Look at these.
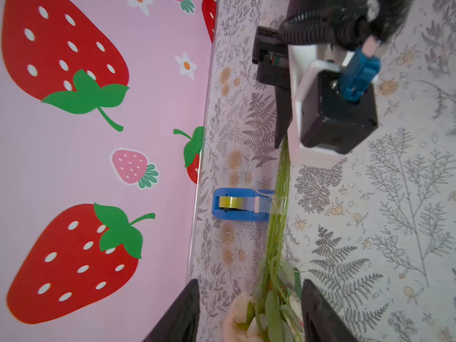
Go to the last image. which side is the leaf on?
Left
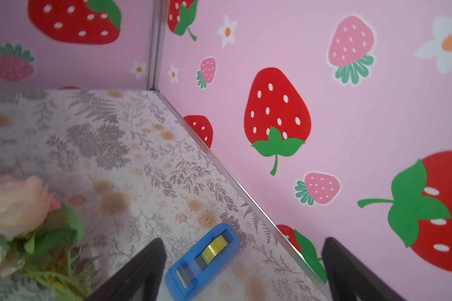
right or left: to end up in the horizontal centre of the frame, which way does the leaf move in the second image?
Left
